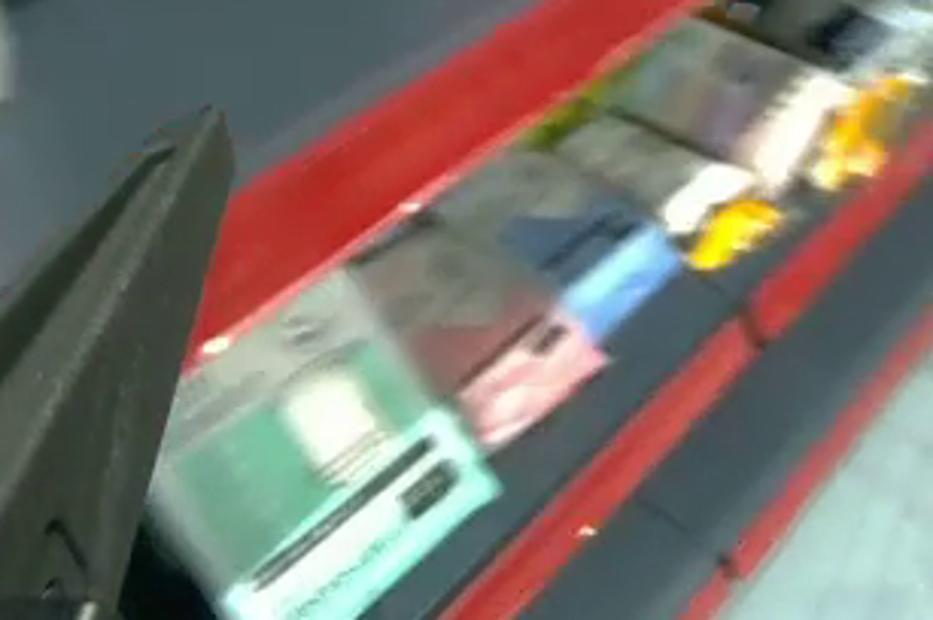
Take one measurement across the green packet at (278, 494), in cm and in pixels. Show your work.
True size ≈ 17.5 cm
Opposite edges: (186, 565), (422, 384)
Size in pixels = sqrt((422 - 186)^2 + (565 - 384)^2) = 297 px
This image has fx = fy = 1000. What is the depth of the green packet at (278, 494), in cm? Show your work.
Depth = focal length * true size / size in pixels = 1000 * 17.5 / 297 = 58.9 cm
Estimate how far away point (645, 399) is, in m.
0.734
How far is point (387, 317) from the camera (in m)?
0.745
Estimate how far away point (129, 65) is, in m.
0.343
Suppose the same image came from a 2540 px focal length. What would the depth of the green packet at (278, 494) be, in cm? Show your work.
Depth = focal length * true size / size in pixels = 2540 * 17.5 / 297 = 149.7 cm
